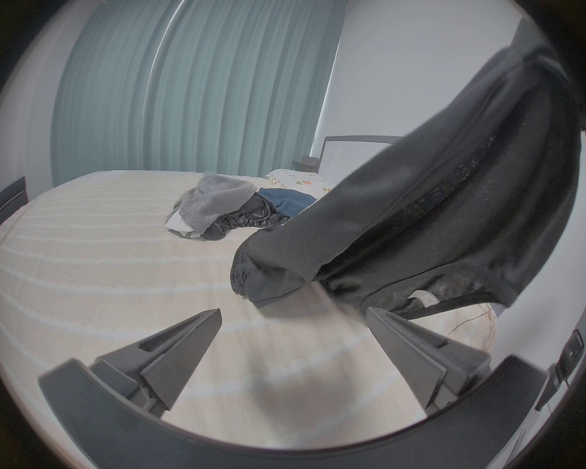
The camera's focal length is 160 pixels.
Operator: Along the viewing direction, how far away is the spot at pixel [277, 105]?
Robot: 1.250 m
Operator: Which object lies further away from the lens, the spot at pixel [150, 233] or the spot at pixel [266, 181]?
Robot: the spot at pixel [266, 181]
Operator: Please compute the straight-line distance between the spot at pixel [318, 332] and the spot at pixel [277, 105].
Robot: 1.729 m
Operator: Which sits further from the lens, the spot at pixel [361, 137] or the spot at pixel [318, 332]?
Robot: the spot at pixel [361, 137]
Operator: What's the range from the camera to the spot at pixel [360, 110]?
Robot: 0.856 m
Operator: Need depth of the spot at pixel [282, 141] from the camera.
Robot: 1.466 m
